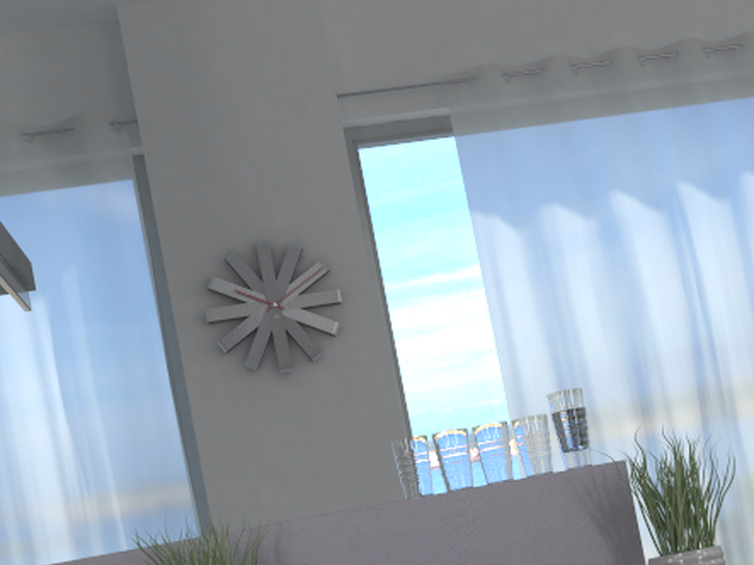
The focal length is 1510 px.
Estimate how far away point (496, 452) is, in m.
2.949
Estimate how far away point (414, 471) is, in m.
2.916
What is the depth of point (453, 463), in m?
2.933
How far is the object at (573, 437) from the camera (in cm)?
301.8
